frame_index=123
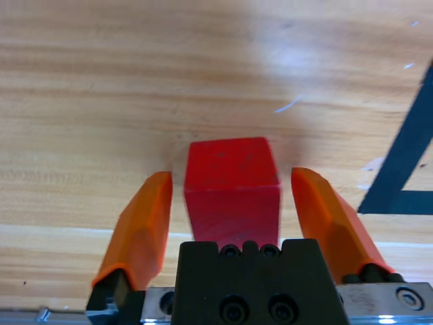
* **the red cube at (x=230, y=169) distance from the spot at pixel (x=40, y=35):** 99 millimetres
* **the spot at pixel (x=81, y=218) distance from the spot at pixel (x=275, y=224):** 128 millimetres
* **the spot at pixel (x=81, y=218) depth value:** 173 millimetres
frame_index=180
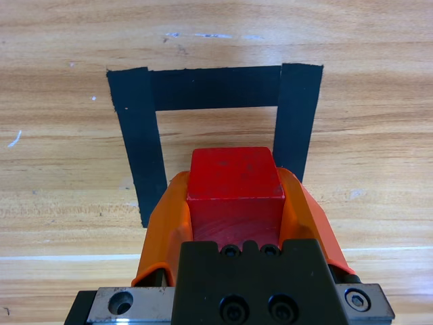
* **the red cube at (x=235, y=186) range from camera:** 113 millimetres
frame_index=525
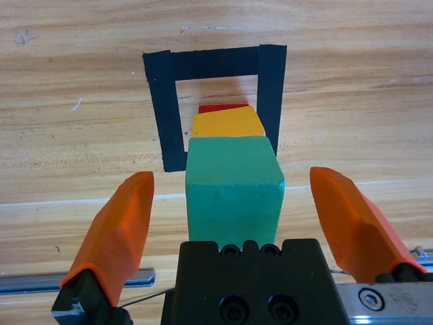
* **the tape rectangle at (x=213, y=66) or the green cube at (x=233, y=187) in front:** the green cube
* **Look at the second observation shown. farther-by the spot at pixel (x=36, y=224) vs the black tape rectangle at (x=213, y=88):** 48 millimetres
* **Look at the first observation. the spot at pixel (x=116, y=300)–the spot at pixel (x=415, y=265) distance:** 221 millimetres
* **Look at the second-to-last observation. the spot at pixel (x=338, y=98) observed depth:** 133 millimetres
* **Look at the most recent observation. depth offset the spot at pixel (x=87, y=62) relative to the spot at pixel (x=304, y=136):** -41 millimetres
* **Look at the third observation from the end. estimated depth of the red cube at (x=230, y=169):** 119 millimetres
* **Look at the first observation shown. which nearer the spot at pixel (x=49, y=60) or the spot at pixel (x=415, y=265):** the spot at pixel (x=49, y=60)
